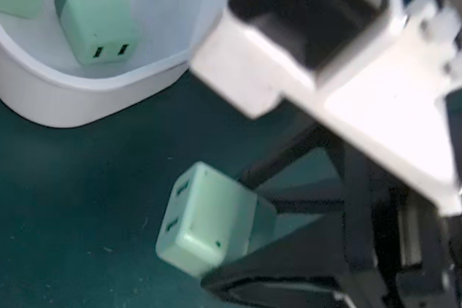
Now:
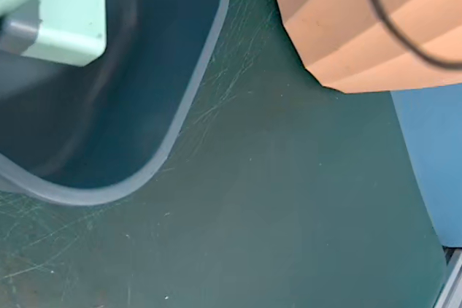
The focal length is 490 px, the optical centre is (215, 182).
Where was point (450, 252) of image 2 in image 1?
out of view
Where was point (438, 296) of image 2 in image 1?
out of view
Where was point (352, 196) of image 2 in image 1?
out of view
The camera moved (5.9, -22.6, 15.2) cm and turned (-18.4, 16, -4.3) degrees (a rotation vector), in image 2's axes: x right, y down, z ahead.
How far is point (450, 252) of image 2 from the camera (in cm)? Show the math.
Same point in image 1: out of view, so can't triangulate
Estimated depth ≈ 57.3 cm
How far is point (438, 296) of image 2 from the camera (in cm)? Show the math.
Same point in image 1: out of view, so can't triangulate
Estimated depth ≈ 52.7 cm
